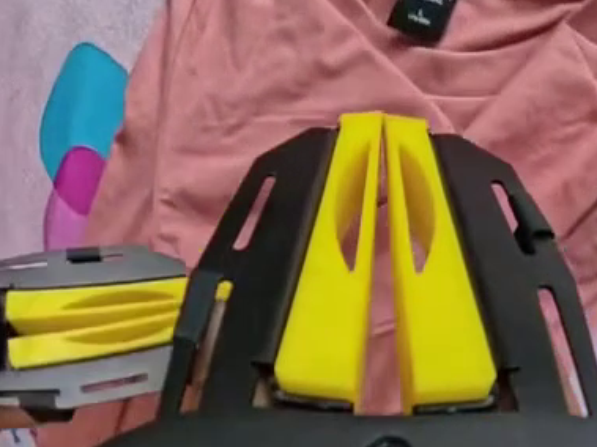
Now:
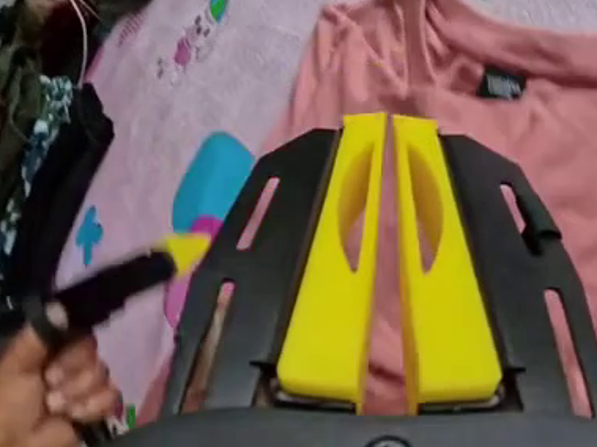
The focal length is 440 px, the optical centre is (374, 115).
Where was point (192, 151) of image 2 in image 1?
[56, 69]
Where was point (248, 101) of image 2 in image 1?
[116, 4]
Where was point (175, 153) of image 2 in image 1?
[36, 71]
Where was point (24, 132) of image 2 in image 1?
out of view
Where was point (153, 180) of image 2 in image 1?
[15, 105]
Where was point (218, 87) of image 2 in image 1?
out of view
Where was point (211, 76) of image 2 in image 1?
out of view
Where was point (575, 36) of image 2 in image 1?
out of view
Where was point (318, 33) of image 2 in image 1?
out of view
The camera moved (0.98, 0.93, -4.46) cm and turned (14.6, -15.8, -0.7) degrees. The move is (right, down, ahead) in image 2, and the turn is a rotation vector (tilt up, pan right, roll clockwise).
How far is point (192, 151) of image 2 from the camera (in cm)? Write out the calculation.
Same point in image 1: (56, 69)
Lens distortion: too large to triangulate
Depth by eye: about 39.4 cm
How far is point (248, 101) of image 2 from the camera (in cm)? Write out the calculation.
Same point in image 1: (116, 4)
Lens distortion: too large to triangulate
Depth by eye: about 37.2 cm
